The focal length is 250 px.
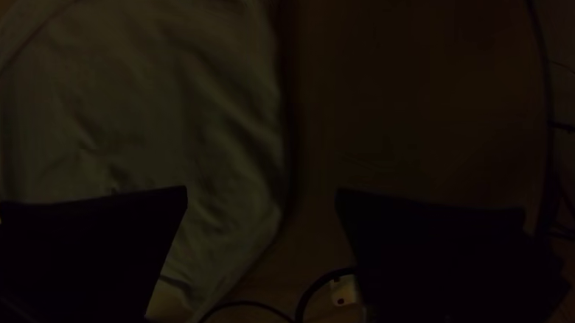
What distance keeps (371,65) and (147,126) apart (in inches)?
7.50

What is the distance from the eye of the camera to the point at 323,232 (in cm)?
21.5

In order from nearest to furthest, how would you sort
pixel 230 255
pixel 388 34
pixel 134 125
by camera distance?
pixel 388 34 < pixel 134 125 < pixel 230 255

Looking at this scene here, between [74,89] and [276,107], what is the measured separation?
0.696 ft

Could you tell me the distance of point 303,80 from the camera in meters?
0.180

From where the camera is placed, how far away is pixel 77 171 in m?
0.209

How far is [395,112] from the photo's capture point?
18.4 centimetres

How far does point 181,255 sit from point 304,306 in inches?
5.55

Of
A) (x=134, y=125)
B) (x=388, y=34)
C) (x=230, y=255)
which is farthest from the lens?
(x=230, y=255)

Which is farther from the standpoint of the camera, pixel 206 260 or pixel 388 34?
pixel 206 260

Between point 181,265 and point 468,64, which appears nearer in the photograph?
point 468,64

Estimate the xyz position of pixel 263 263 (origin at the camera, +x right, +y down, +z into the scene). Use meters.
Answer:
(-0.021, 0.097, 0.227)

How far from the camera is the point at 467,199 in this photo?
0.671ft

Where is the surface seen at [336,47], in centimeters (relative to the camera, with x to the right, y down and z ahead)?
(3.8, -8.3, 17.2)

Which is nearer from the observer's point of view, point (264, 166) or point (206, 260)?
point (264, 166)

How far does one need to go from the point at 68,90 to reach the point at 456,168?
0.393 metres

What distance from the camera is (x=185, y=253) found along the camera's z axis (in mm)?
230

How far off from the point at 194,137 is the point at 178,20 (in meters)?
0.098

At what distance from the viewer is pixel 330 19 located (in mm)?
166

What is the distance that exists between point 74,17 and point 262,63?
0.708 feet

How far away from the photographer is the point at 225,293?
241 mm

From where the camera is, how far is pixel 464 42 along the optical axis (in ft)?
0.539

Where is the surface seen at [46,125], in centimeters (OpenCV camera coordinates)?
(-28.4, -3.2, 19.6)
